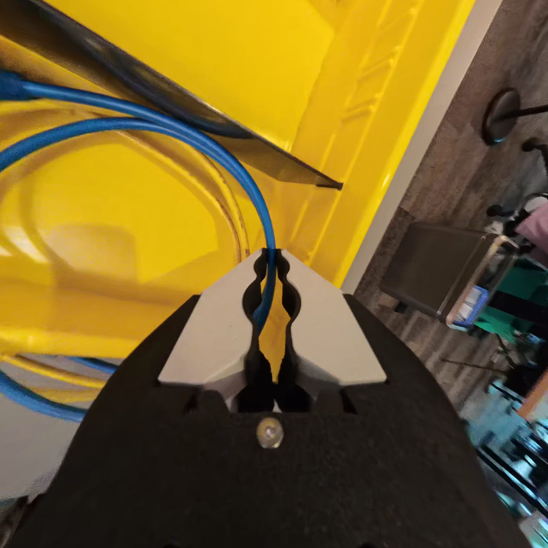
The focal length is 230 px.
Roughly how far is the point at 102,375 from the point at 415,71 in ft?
0.941

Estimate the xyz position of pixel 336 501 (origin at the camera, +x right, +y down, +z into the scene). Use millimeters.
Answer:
(11, 40, 41)

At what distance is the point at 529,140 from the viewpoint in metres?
1.305

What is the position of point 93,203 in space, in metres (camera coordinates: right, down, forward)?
(-0.121, -0.047, 0.154)

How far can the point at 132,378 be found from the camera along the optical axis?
6.4cm

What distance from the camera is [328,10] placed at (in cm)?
16.7

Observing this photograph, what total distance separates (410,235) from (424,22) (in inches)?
50.10

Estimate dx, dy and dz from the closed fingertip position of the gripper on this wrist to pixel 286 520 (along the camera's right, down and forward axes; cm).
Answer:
(0.3, 5.6, -11.4)

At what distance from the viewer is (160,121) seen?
0.386ft

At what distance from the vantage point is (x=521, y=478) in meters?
2.965

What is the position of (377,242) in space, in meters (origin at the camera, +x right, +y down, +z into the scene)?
(0.120, -0.037, 0.267)

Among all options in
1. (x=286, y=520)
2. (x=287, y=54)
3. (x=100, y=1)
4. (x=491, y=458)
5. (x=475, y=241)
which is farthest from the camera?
(x=491, y=458)

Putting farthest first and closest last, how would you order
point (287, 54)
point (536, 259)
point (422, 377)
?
1. point (536, 259)
2. point (287, 54)
3. point (422, 377)

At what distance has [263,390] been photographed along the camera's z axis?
145mm

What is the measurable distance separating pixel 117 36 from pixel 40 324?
0.171m

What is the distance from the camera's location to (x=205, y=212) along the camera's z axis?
0.596 ft

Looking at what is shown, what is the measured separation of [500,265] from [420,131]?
3.776 feet

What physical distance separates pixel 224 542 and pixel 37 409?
15.5 centimetres

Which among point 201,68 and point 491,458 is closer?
point 201,68

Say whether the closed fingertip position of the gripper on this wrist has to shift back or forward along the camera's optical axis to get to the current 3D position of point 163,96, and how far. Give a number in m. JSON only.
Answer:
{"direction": "back", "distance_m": 0.044}

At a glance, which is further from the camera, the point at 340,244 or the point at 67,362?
the point at 67,362

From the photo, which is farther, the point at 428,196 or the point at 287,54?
the point at 428,196

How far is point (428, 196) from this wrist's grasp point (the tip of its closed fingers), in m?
1.372

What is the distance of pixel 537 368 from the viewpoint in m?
0.970

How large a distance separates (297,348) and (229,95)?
0.584ft

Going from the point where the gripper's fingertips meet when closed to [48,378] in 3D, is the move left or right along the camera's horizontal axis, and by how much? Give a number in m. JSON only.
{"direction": "left", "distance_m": 0.175}

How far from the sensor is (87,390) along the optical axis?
181 millimetres
